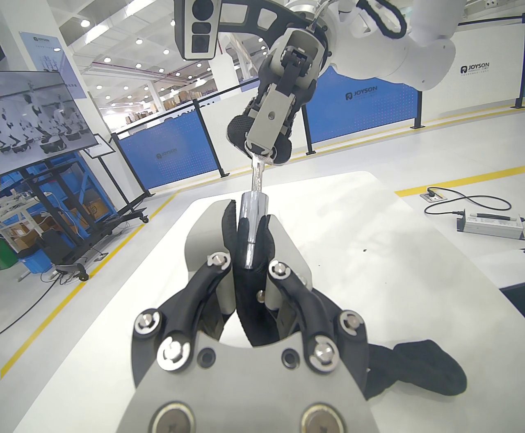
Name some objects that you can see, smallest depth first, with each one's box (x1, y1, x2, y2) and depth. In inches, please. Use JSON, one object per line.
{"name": "black monitor stand", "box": [19, 161, 148, 280], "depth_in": 69.8}
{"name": "cardboard box", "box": [33, 214, 58, 232], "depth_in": 78.7}
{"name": "blue barrier panel", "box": [307, 66, 417, 143], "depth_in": 99.2}
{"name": "cardboard box", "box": [64, 198, 109, 231], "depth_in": 103.3}
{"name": "blue barrier panel", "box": [120, 111, 217, 189], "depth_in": 122.6}
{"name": "cardboard box", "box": [178, 91, 192, 102], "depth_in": 164.2}

